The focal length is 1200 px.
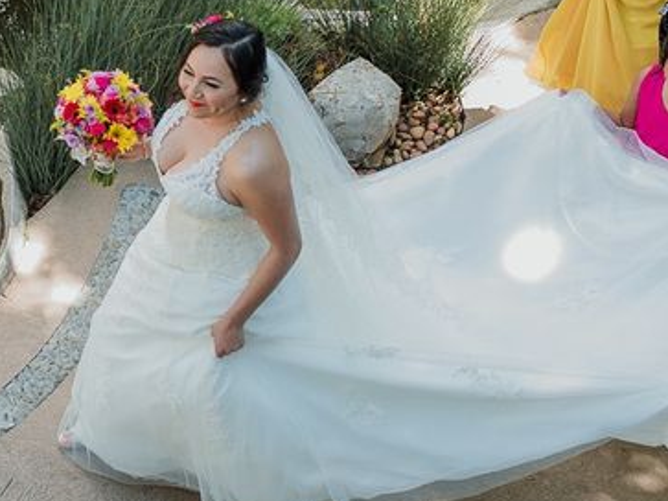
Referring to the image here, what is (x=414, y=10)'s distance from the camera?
529 centimetres

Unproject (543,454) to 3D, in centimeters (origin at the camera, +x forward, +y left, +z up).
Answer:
(345, -60, -58)

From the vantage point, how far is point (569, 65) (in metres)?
4.84

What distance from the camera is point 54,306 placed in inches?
172

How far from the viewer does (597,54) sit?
4.63 metres

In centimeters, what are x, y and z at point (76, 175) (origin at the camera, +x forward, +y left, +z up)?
(480, 103, 30)

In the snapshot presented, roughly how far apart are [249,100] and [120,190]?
176cm

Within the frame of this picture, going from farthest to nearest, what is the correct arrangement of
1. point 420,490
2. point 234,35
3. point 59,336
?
1. point 59,336
2. point 420,490
3. point 234,35

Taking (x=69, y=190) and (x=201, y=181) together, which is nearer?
(x=201, y=181)

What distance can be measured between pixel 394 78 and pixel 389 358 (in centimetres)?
216

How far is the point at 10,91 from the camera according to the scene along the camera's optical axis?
4799 millimetres

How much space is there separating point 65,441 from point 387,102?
1983mm

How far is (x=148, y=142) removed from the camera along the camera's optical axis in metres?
3.73

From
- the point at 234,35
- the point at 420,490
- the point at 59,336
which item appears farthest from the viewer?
the point at 59,336

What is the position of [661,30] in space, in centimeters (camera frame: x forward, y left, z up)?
(431, -119, 80)

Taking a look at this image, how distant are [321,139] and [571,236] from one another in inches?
37.9

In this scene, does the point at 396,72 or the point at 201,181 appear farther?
the point at 396,72

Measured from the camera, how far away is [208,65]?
305 cm

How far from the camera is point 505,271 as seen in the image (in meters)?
3.84

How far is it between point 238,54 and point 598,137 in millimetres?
1542

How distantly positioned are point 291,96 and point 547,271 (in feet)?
3.47

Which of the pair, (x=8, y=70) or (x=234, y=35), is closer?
(x=234, y=35)

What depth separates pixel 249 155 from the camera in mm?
3058
